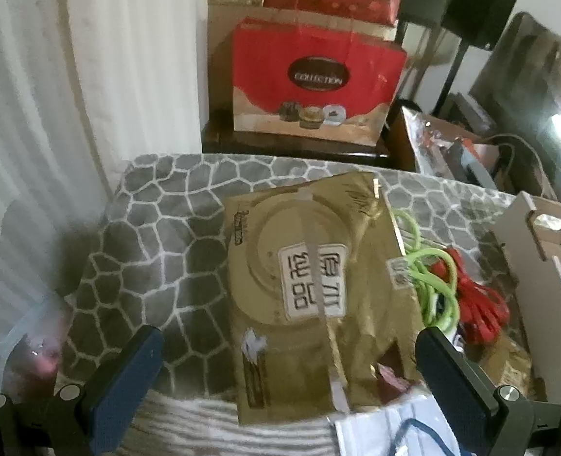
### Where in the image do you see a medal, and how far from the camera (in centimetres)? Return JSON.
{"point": null, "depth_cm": null}

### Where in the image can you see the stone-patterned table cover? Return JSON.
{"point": [156, 241]}

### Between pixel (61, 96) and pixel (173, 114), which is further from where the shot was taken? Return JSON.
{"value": "pixel (173, 114)"}

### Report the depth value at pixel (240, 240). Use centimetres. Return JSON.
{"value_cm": 16.2}

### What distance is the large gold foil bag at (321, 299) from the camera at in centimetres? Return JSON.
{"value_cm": 13.3}

